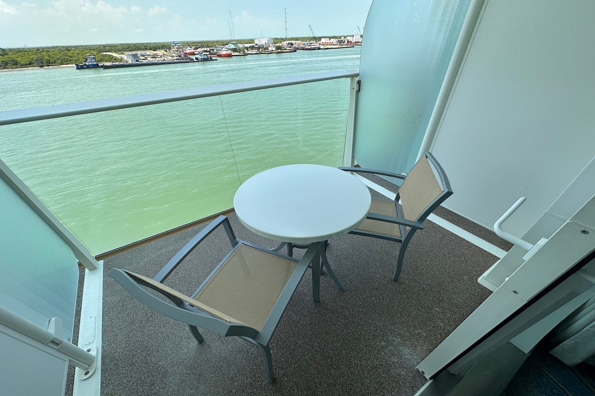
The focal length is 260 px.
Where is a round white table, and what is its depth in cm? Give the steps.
Position in the image: (303, 207)
Edge pixels: (233, 201), (367, 212)
Apparent size = sqrt((367 - 233)^2 + (212 - 201)^2) = 134 px
Actual size: about 59.8 cm
Distance = focal length * actual size / apparent size = 260 * 59.8 / 134 = 116.0 cm
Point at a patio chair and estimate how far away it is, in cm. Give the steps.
Position in the image: (228, 291)
Edge pixels: (108, 275), (294, 291)
Apparent size = sqrt((294 - 108)^2 + (291 - 275)^2) = 187 px
Actual size: about 73.8 cm
Distance = focal length * actual size / apparent size = 260 * 73.8 / 187 = 102.6 cm
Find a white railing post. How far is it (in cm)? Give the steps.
Position in the image: (351, 123)
Edge pixels: (347, 165), (356, 76)
Apparent size = sqrt((356 - 347)^2 + (165 - 76)^2) = 89 px
Actual size: about 77.8 cm
Distance = focal length * actual size / apparent size = 260 * 77.8 / 89 = 227.3 cm
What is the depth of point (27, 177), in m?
1.279
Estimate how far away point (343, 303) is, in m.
1.392
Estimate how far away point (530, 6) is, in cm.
129.4
